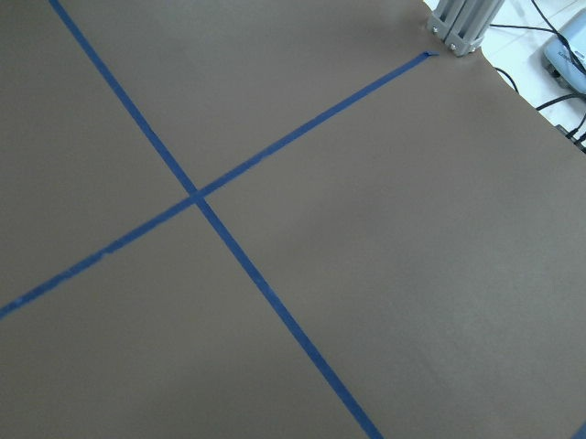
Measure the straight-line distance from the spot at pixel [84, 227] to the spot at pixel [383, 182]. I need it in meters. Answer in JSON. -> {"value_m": 0.309}
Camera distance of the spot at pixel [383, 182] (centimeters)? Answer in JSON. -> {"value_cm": 46.2}
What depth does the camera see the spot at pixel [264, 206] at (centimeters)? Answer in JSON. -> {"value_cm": 43.9}
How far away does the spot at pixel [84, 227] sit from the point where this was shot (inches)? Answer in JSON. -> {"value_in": 16.3}
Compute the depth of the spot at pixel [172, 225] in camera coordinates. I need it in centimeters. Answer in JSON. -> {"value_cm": 42.2}
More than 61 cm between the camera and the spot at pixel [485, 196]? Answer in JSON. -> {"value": false}
